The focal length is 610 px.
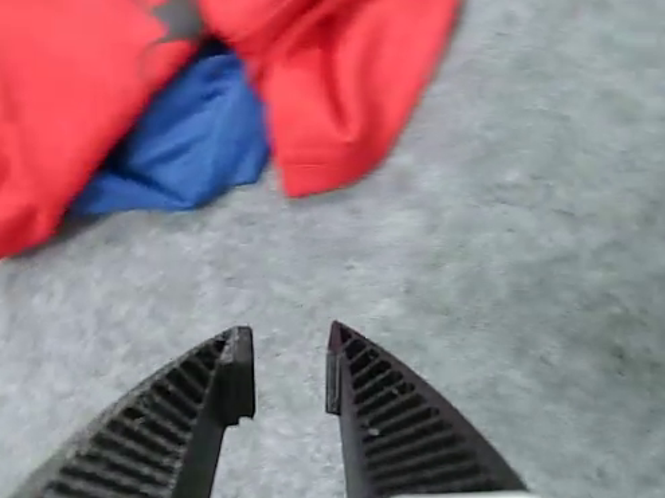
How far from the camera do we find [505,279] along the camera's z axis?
0.675 ft

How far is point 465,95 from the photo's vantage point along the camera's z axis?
210 millimetres

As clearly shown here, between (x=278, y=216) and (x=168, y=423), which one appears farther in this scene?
(x=278, y=216)

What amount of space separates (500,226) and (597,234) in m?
0.029

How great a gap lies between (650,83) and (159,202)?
0.550 ft

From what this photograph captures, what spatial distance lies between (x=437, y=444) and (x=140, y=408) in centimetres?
4.6

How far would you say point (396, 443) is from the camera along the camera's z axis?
0.306 ft

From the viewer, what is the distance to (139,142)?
8.43 inches

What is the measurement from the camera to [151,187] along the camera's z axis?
21.9cm

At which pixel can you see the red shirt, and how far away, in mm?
(32, 57), 199 mm

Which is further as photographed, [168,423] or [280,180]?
[280,180]

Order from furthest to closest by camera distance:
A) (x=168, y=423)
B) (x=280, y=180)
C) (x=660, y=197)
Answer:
(x=280, y=180) > (x=660, y=197) > (x=168, y=423)

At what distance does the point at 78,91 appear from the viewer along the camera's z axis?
197mm

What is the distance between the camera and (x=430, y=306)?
210 mm

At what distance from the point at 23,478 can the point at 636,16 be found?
0.277 m

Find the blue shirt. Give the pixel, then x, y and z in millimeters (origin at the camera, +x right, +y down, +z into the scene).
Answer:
(187, 144), at (-52, -37, 214)

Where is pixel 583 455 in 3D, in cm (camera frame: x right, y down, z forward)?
(7.8, 6.5, 20.1)

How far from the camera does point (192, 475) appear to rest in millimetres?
94

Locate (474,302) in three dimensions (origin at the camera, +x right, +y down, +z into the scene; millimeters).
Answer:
(47, 18, 208)
